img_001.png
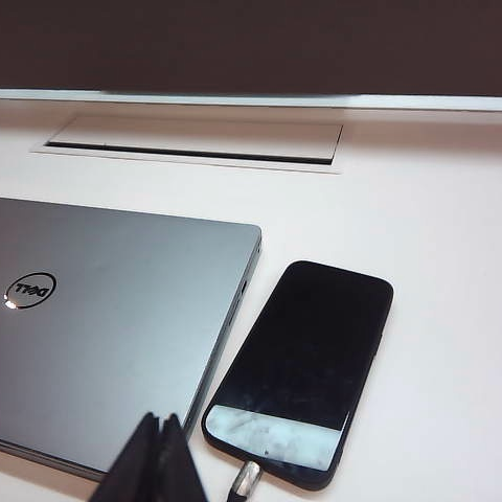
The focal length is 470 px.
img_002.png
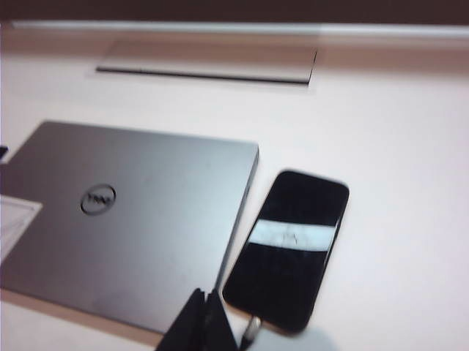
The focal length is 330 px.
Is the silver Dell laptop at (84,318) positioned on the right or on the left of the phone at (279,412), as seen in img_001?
left
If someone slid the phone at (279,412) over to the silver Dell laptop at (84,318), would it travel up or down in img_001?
up
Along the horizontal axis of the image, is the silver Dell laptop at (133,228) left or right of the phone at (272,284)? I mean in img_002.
left
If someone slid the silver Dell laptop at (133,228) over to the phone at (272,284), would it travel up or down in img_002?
down
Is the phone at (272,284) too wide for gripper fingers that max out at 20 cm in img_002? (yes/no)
No
